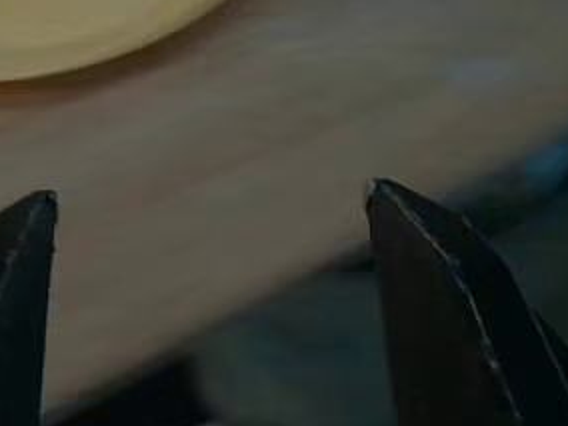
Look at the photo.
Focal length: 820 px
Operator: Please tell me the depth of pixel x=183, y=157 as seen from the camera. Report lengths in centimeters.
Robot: ~29.9 cm
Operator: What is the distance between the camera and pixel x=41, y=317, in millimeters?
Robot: ~96 mm
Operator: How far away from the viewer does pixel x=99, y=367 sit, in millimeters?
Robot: ~246 mm
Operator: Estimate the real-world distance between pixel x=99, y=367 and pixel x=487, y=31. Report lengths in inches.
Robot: ~7.8 in
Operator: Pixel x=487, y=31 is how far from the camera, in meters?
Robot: ~0.330 m
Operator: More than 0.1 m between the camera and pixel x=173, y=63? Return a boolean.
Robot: True
